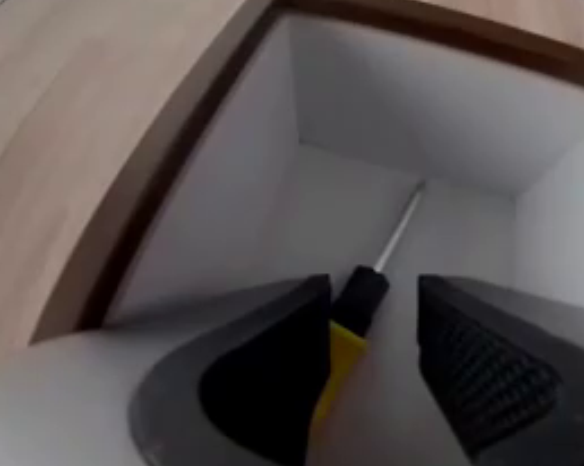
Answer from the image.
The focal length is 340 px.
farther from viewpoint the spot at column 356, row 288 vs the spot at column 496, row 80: spot at column 356, row 288
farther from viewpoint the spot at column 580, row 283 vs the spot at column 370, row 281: spot at column 370, row 281
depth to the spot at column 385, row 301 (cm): 14.7
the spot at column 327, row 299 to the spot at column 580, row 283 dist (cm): 8.0
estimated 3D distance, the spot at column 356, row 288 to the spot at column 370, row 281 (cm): 0.6
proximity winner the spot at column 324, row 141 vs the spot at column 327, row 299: spot at column 327, row 299
